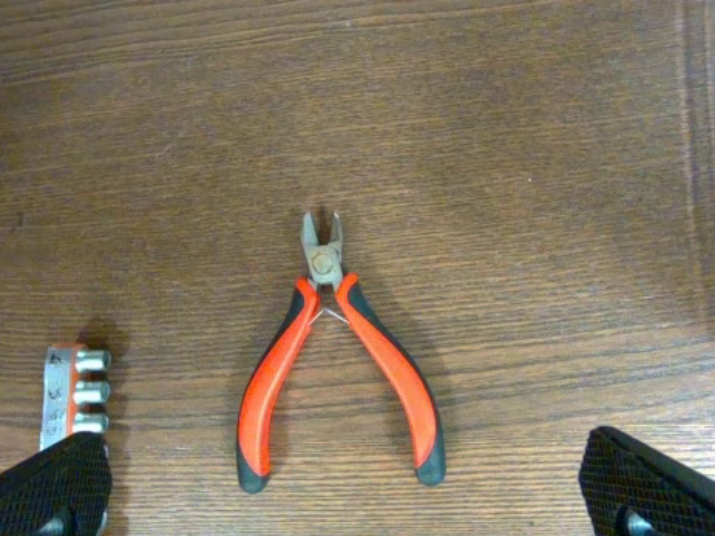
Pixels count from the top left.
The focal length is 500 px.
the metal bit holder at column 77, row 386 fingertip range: 146mm
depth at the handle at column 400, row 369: 181mm
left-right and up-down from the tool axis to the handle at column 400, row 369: right by 19mm and down by 37mm
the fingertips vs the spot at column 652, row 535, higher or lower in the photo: higher
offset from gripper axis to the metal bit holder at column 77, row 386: left by 106mm and down by 52mm
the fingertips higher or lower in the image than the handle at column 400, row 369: lower
